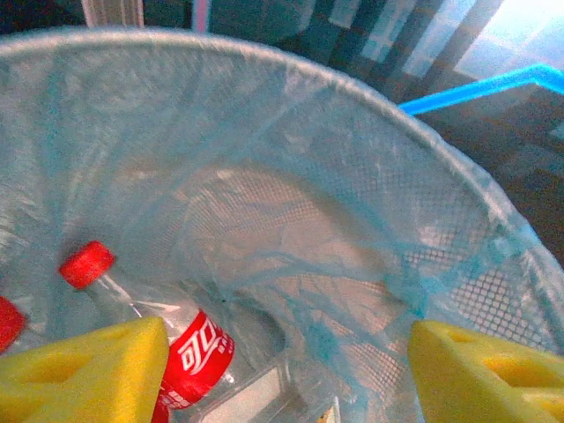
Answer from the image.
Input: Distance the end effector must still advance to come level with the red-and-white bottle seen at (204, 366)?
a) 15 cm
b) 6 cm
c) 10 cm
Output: c
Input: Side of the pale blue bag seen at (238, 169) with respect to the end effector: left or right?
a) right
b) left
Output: b
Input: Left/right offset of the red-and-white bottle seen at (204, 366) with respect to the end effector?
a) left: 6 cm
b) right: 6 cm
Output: a
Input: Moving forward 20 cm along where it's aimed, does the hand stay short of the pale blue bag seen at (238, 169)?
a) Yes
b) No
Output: b
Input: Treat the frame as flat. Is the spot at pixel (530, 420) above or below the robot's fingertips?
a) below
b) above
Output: a
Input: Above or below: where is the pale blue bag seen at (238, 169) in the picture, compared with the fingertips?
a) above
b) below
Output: a
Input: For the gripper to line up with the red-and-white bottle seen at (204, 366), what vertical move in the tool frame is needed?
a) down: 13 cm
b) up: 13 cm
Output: a
